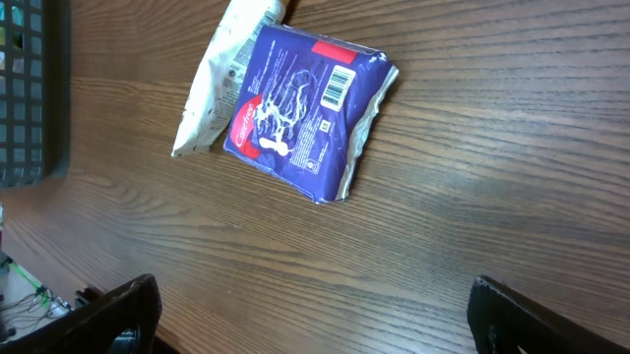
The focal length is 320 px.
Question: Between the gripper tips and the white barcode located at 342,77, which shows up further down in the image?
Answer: the gripper tips

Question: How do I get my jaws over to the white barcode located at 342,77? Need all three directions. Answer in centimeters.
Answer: right 2 cm, up 4 cm and forward 18 cm

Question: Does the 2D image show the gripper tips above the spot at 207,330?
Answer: yes

